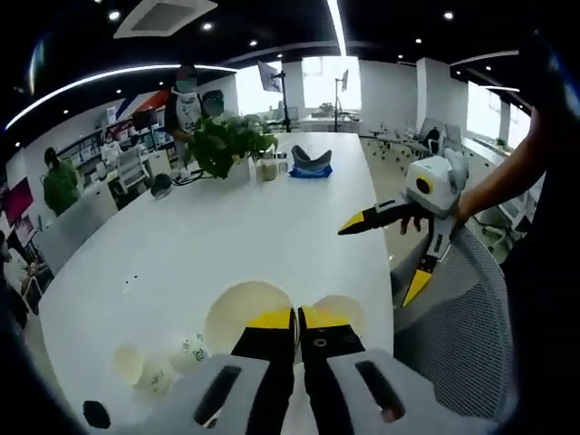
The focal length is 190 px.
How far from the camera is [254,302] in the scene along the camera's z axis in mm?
124

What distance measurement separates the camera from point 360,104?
4268mm

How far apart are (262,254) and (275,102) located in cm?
522.5

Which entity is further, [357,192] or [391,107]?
[391,107]

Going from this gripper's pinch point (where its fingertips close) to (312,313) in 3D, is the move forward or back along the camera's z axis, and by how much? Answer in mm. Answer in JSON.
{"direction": "back", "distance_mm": 25}

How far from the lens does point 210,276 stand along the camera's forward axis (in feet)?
1.248

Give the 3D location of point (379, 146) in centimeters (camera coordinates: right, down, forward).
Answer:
(205.9, -171.5, 412.5)

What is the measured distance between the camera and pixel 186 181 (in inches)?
35.05

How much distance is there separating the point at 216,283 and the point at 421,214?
407mm

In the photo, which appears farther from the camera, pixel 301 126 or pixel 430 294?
pixel 301 126

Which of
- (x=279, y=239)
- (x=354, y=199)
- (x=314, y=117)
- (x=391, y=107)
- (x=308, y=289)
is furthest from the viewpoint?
(x=391, y=107)

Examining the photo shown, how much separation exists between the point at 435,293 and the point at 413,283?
11.1cm

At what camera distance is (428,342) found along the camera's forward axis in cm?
19.5

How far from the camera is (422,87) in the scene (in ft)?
10.022

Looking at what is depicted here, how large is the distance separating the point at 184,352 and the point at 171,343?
0.102 meters

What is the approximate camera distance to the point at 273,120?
2013 mm

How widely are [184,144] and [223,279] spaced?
1.324m

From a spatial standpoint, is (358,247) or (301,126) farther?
(301,126)

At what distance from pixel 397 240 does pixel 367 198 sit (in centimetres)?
125.7

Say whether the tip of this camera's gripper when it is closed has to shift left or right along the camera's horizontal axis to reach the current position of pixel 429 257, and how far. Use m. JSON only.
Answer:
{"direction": "right", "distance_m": 0.169}

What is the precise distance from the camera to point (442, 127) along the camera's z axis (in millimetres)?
2022

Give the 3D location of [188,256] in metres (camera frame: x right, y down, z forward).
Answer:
(-0.274, 0.101, 0.437)

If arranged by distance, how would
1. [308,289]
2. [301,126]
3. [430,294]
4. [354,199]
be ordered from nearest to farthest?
[430,294] < [308,289] < [354,199] < [301,126]

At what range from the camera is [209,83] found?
486.2 centimetres

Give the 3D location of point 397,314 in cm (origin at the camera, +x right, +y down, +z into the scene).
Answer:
(19.0, 17.9, 28.5)

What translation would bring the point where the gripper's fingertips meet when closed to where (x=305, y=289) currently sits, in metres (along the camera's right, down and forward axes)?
(0.024, 0.087, 0.221)

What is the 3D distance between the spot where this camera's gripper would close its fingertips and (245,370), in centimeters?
7.6
